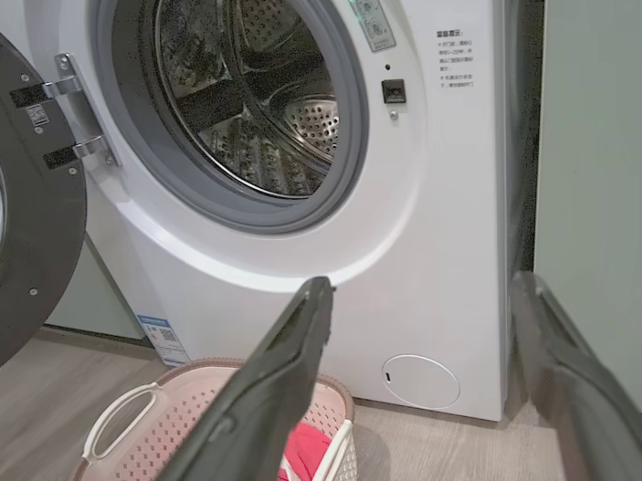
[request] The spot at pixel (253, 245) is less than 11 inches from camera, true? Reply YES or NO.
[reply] NO
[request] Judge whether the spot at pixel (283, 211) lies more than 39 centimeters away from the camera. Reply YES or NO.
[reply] YES
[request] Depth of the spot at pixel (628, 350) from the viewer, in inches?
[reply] 17.9
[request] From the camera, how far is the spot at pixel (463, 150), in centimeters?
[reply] 40.4
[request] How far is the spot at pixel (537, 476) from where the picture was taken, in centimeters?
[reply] 55.3
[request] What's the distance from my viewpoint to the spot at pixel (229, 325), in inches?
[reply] 28.7
